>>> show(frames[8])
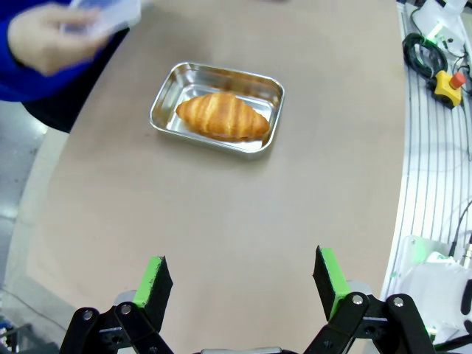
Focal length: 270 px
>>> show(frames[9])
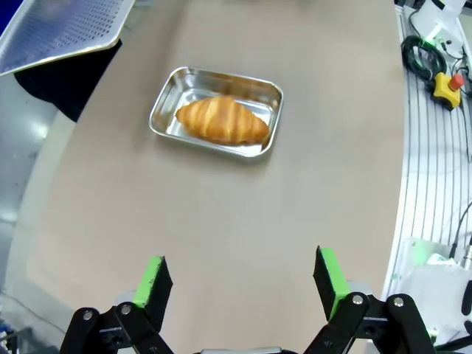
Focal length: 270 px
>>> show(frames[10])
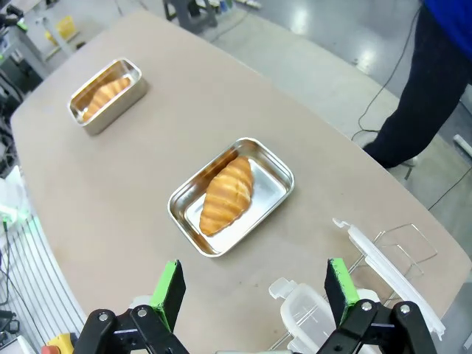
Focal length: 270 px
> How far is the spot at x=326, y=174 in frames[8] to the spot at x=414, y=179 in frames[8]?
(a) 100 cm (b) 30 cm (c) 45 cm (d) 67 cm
b
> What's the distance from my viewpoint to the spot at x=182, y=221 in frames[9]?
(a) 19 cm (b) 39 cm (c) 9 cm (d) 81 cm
b
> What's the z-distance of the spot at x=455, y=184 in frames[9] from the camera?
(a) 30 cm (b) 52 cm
b
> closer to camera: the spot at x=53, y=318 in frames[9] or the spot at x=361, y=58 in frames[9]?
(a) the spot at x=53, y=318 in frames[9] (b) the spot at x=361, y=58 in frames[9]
b
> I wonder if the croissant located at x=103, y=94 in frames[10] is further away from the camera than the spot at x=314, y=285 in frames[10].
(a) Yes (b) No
a
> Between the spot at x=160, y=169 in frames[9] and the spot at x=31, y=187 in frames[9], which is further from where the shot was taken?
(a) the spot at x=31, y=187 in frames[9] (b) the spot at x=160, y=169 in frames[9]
a
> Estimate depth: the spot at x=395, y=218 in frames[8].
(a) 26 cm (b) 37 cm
b
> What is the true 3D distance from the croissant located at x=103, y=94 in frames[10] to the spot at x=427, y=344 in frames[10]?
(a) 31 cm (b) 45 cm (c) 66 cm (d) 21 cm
c
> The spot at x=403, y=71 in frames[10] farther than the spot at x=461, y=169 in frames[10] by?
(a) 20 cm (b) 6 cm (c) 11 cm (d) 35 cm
d
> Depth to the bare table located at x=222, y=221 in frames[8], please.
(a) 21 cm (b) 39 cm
b
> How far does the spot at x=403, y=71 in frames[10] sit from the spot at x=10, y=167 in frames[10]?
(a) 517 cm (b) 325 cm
b
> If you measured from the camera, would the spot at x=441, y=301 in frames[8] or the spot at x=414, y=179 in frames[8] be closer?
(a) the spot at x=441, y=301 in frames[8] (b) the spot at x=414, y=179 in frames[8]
a
